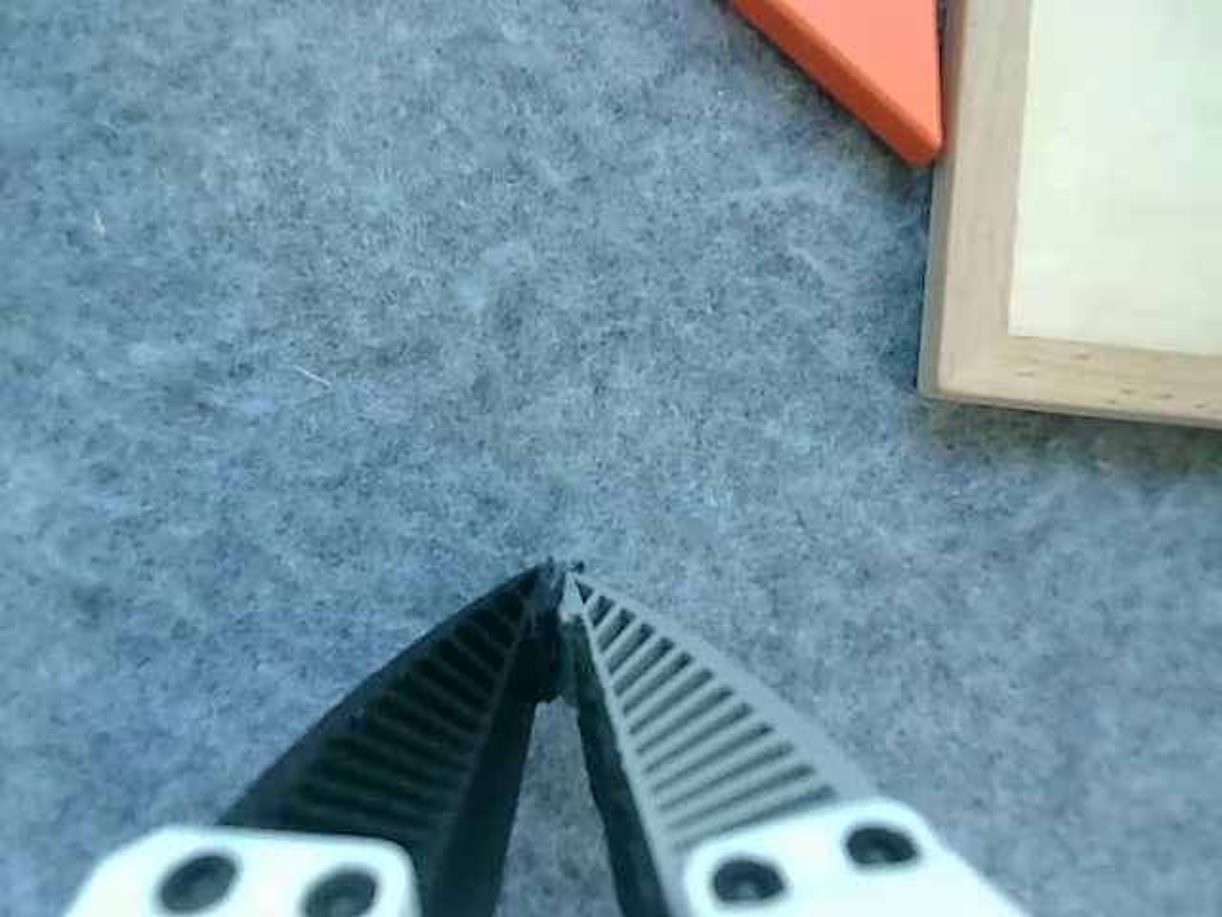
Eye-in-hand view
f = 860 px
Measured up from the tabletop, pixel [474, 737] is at 4 centimetres.
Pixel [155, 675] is 0 centimetres above the tabletop.
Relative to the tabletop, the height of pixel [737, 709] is 4 centimetres.
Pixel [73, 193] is 0 centimetres above the tabletop.
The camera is 13 centimetres above the tabletop.
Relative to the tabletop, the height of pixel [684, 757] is 4 centimetres.
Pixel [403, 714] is 4 centimetres above the tabletop.
